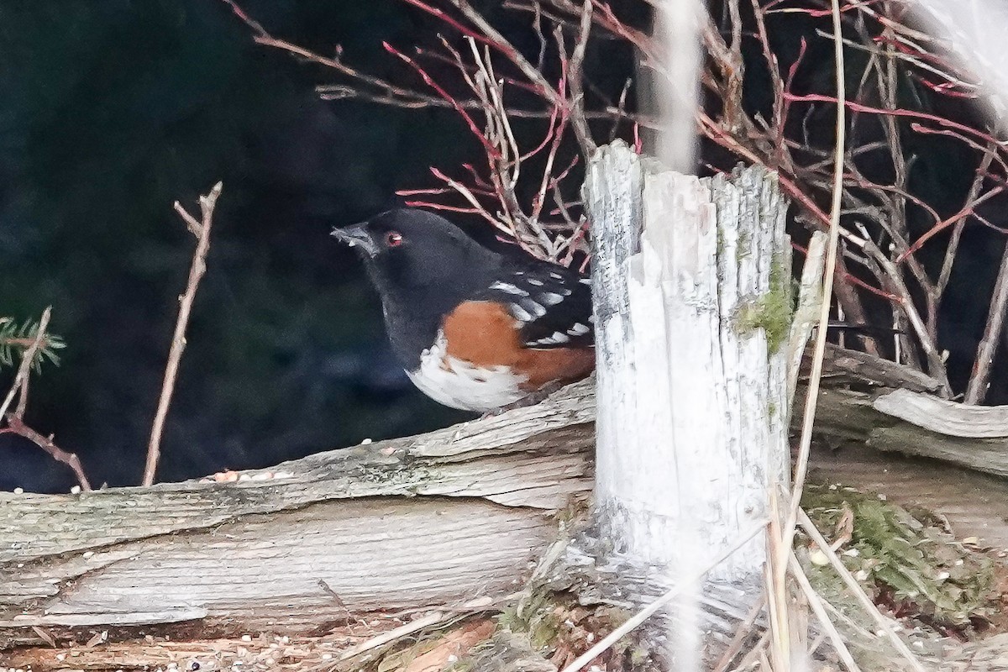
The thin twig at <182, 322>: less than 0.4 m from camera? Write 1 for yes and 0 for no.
0

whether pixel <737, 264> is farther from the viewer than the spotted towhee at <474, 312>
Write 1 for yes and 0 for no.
0

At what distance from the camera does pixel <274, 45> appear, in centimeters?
70.3 cm

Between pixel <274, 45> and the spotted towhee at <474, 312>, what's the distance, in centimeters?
19.7 cm

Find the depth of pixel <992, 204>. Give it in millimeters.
742 mm

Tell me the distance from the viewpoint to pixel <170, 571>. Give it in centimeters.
59.4 cm

